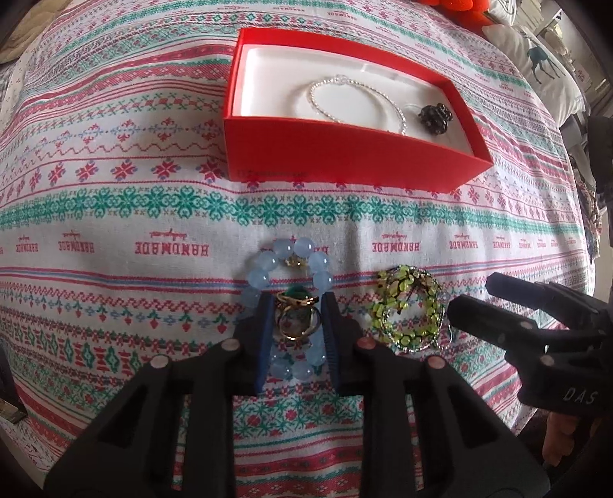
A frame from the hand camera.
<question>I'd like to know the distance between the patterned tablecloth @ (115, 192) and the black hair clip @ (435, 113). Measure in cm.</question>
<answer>21.3</answer>
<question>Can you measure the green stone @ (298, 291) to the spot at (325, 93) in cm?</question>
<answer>12.0</answer>
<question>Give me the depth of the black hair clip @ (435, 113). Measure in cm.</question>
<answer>12.9</answer>
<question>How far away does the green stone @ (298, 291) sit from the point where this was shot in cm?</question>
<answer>12.5</answer>
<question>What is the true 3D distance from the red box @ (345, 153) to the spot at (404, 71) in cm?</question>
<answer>11.4</answer>
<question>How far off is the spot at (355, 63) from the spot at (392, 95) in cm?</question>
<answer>3.7</answer>
